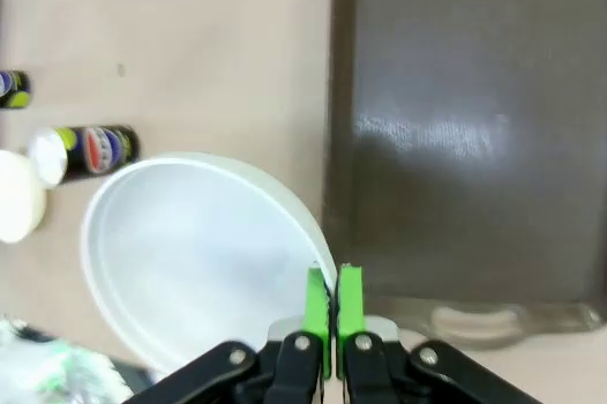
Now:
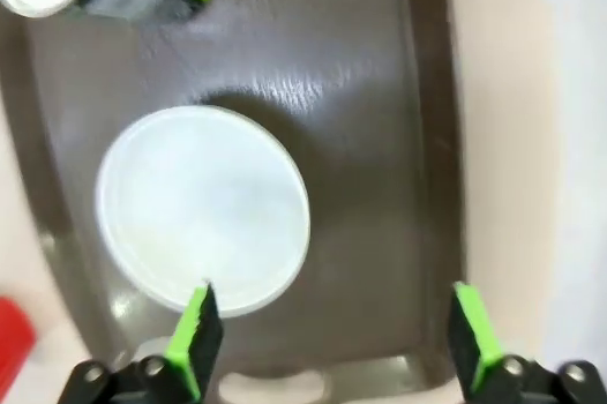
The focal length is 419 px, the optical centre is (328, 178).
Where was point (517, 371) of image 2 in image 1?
on the gripper
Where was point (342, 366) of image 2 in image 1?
[532, 306]
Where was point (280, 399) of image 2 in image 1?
[482, 330]
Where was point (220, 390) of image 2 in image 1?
[435, 320]
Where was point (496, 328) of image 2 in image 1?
out of view
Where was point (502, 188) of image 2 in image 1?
out of view
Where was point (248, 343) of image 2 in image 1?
[467, 277]
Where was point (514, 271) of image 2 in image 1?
out of view
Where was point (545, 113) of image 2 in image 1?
out of view
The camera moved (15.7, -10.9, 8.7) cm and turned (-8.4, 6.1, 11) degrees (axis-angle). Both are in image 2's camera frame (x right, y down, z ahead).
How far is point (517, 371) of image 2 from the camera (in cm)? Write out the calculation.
In image 1: it moves with the camera, so can't triangulate
Estimated depth ≈ 8.7 cm
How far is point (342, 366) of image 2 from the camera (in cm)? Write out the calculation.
In image 1: (532, 306)
Lens distortion: too large to triangulate
Estimated depth ≈ 29.4 cm
